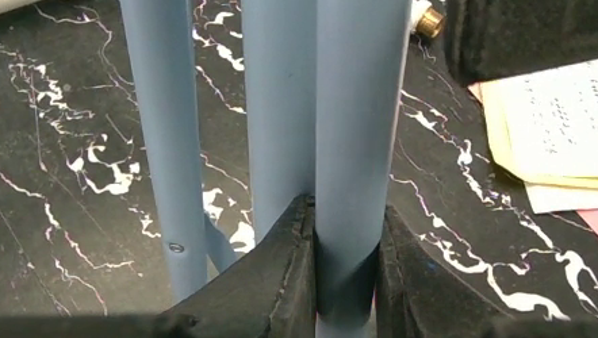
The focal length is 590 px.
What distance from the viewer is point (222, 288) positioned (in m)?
0.093

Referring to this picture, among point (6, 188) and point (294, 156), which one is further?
point (6, 188)

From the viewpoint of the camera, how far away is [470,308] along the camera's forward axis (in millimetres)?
81

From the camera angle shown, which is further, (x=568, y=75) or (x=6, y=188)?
(x=568, y=75)

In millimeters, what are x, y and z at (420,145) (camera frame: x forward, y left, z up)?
(401, -85, 17)

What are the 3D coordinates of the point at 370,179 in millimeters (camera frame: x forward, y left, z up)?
(103, -13, -2)

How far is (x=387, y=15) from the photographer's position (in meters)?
0.081

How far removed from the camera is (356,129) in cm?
9.5

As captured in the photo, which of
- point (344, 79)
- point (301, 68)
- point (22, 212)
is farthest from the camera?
point (22, 212)

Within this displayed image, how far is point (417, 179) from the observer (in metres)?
0.387

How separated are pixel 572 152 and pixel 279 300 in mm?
374

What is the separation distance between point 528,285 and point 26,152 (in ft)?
1.052

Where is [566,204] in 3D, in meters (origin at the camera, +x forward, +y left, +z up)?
(0.384, -0.182, -0.025)

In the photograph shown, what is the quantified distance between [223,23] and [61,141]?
144 millimetres

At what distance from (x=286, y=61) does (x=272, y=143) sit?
0.073ft

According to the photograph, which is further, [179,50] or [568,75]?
[568,75]

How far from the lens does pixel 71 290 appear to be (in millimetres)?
334

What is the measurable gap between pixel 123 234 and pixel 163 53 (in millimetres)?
251

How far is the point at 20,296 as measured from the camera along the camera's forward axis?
0.331 meters

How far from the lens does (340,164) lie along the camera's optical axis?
0.101 meters

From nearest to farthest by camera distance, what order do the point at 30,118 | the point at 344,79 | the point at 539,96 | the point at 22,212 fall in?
1. the point at 344,79
2. the point at 22,212
3. the point at 30,118
4. the point at 539,96

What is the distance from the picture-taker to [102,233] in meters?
0.352

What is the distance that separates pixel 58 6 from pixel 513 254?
362 mm
